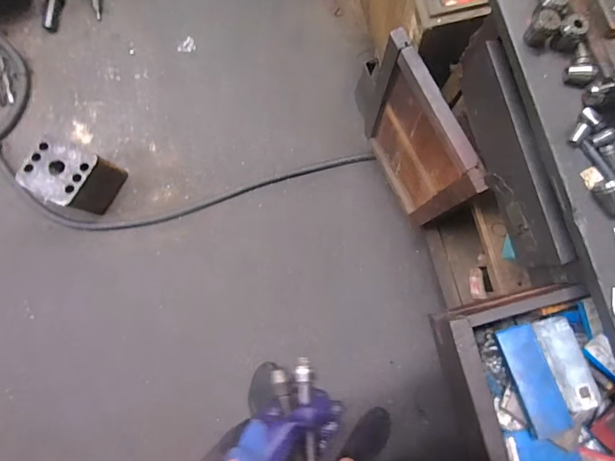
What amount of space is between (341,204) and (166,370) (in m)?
0.71

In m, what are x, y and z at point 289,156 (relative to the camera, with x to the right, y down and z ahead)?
(-0.051, -0.238, 1.270)

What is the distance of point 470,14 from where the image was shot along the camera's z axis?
60.9 cm

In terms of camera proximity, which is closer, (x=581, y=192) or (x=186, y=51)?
(x=581, y=192)

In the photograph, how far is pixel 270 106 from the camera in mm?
1276

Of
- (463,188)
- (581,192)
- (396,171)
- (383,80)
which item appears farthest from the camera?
(396,171)

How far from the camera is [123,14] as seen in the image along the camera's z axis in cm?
133.1

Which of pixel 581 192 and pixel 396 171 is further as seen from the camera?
pixel 396 171

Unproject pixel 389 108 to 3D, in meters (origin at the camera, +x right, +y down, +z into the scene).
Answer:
(0.197, -0.290, 0.914)

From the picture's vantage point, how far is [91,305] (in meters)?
1.27

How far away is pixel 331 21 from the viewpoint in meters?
1.29

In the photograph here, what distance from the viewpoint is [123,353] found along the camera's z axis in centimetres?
126.7

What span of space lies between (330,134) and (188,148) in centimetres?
44.5

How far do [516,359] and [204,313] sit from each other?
95.9 cm

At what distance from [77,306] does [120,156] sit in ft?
1.51

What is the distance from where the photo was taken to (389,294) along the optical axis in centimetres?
121.7

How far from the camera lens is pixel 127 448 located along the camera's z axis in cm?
125.2

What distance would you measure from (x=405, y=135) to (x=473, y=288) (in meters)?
0.45

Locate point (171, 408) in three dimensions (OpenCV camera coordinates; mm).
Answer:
(-383, 509, 1254)

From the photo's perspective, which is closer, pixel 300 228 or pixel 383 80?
pixel 383 80

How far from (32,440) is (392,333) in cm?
104.9

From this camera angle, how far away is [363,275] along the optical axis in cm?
122.8

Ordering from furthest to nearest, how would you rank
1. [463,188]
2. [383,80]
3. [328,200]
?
1. [328,200]
2. [383,80]
3. [463,188]
